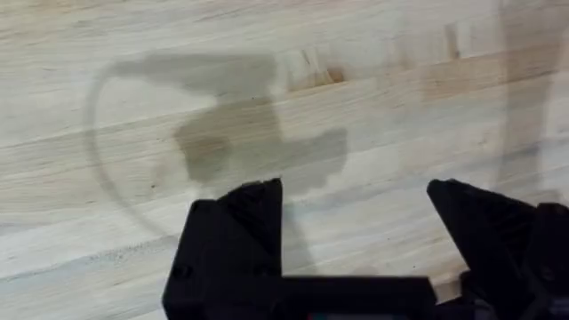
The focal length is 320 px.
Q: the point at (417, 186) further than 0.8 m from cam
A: no
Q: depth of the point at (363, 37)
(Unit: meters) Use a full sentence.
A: The point at (363, 37) appears at a camera distance of 0.395 m.
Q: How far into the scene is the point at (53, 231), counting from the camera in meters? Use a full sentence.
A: In this image, the depth of the point at (53, 231) is roughly 0.359 m.
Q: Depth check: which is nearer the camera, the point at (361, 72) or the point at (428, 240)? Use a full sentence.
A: Weighing the point at (361, 72) against the point at (428, 240) for camera distance, the nearer is the point at (361, 72).
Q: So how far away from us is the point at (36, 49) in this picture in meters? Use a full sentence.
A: Along the camera's viewing axis, the point at (36, 49) is 0.323 m out.
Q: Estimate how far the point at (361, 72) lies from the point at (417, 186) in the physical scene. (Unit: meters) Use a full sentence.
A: The vector from the point at (417, 186) to the point at (361, 72) has a length of 0.178 m.
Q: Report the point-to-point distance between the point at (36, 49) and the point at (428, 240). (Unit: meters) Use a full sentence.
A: The segment joining the point at (36, 49) and the point at (428, 240) has a length of 0.534 m.
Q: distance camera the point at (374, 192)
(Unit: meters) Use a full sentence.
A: The distance between the lens and the point at (374, 192) is 0.439 m.
